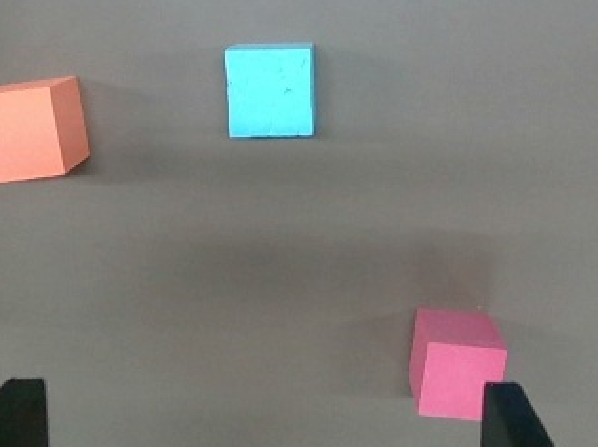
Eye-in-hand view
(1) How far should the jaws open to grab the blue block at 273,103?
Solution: 5.7 cm.
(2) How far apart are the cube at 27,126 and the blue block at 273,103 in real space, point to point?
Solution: 16.8 cm.
